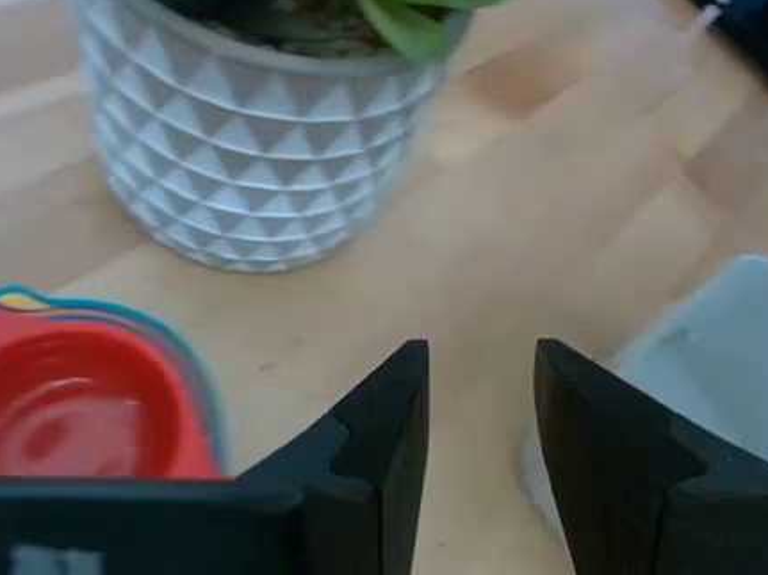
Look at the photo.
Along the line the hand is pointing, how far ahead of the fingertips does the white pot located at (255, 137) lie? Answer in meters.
0.078 meters.
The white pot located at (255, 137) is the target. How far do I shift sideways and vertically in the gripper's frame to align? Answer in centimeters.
Left by 6.1 centimeters and up by 3.1 centimeters.
